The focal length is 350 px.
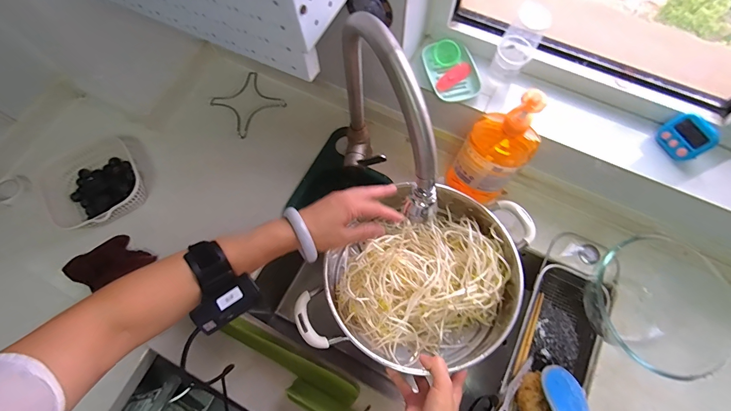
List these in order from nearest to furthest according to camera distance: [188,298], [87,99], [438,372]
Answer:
[188,298]
[438,372]
[87,99]

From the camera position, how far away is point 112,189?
0.661 meters

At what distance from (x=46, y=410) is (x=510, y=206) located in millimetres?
571

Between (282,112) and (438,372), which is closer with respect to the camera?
(438,372)

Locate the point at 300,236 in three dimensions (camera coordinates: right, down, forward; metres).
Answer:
(-0.078, 0.038, 0.427)

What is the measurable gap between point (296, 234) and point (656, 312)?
1.973 ft

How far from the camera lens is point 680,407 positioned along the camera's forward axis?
543 mm

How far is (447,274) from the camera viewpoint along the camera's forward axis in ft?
1.774

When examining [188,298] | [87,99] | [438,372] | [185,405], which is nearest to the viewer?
[188,298]

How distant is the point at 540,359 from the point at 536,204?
279 mm

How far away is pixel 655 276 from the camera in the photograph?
1.956ft

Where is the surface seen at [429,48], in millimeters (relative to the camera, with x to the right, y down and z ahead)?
(111, -274, 614)

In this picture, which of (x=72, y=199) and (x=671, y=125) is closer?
(x=671, y=125)

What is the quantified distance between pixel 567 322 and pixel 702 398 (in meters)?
0.201

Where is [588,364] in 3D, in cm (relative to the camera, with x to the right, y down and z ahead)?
(36.7, 26.1, 58.0)

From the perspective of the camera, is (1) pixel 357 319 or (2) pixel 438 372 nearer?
(2) pixel 438 372

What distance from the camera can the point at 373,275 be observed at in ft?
1.735

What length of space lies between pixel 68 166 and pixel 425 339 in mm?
711

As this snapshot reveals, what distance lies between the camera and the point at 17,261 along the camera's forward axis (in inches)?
26.06

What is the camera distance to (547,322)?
62.0 cm

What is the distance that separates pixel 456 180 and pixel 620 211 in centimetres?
28.4

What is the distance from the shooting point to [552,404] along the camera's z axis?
0.531 metres

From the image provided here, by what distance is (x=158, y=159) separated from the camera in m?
0.737
